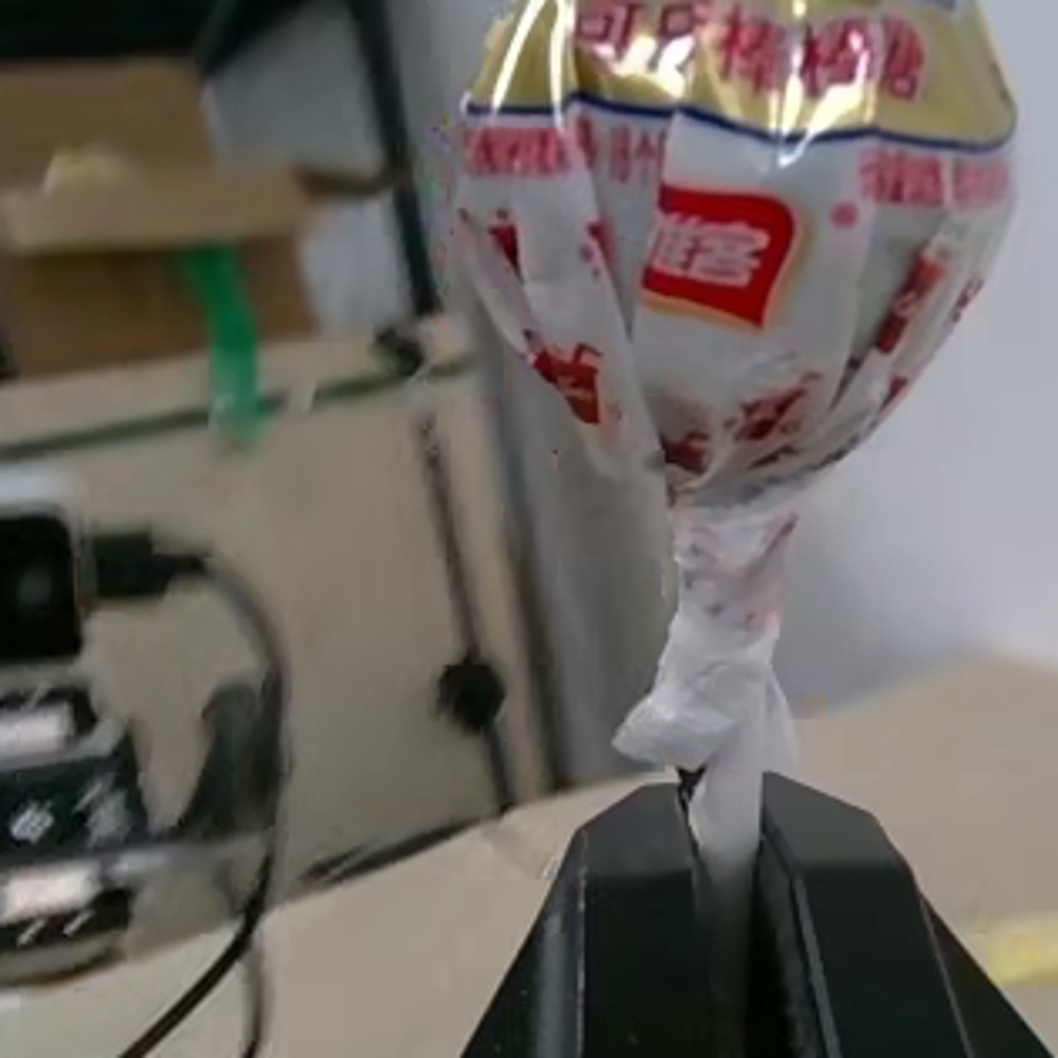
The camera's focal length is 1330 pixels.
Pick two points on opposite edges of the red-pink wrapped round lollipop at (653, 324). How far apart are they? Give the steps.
Actual span ≈ 3.2 cm
Endpoints: (448, 241), (883, 419)
Span in pixels = √((883 - 448)² + (419 - 241)²) = 470 px
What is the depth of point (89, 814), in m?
0.31
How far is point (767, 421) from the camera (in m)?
0.08
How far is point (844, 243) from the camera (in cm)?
7.9
